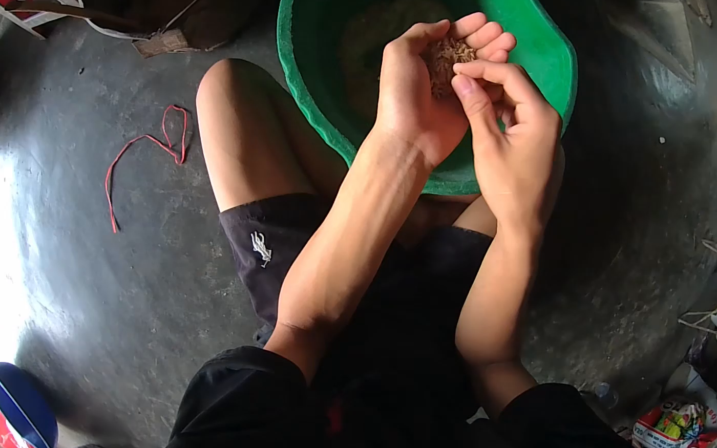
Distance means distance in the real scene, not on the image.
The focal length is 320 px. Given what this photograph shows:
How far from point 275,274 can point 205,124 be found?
21.8 cm

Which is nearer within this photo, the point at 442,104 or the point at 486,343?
the point at 442,104

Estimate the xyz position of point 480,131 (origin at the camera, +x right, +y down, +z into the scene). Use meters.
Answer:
(0.086, -0.065, 0.205)

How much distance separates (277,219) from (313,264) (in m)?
0.118

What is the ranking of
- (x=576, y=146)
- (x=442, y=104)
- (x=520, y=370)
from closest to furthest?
1. (x=442, y=104)
2. (x=520, y=370)
3. (x=576, y=146)

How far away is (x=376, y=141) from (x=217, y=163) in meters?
0.248

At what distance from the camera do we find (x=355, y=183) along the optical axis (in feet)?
0.803

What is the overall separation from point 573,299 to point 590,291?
7.2 cm

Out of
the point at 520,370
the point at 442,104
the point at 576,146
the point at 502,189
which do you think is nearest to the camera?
the point at 502,189

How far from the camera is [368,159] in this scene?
9.05 inches

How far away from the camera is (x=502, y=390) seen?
27.7cm

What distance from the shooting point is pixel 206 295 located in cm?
58.9

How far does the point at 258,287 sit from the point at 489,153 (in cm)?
31.4

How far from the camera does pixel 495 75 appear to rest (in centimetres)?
18.9

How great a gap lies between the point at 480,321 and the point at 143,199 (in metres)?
0.630

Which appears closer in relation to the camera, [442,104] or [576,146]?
[442,104]

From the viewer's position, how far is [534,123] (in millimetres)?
179

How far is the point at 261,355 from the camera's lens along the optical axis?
0.253 meters

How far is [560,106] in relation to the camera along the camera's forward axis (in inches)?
15.56

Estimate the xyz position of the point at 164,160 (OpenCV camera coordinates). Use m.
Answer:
(-0.383, -0.117, 0.524)

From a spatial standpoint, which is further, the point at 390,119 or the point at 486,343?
the point at 486,343

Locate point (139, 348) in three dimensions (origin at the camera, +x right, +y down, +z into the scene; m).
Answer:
(-0.542, 0.314, 0.594)

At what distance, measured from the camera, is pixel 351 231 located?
0.259 meters
